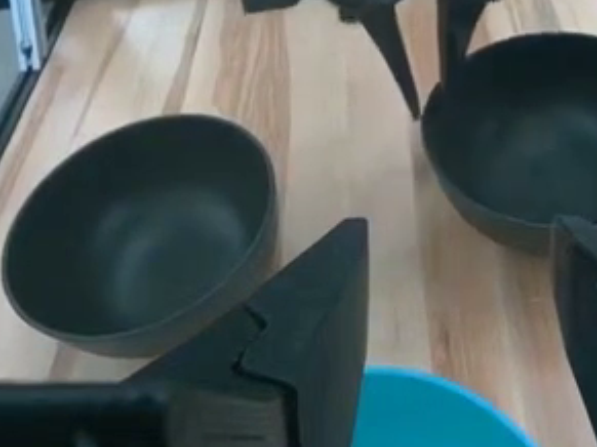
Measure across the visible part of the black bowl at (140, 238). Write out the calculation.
Actual size ≈ 14.7 cm
Edges: (25, 320), (265, 151)
Size in the image = sqrt((265 - 25)^2 + (320 - 151)^2) = 294 px
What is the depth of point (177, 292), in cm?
38.8
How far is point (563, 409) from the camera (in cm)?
33.2
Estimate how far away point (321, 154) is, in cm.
47.4
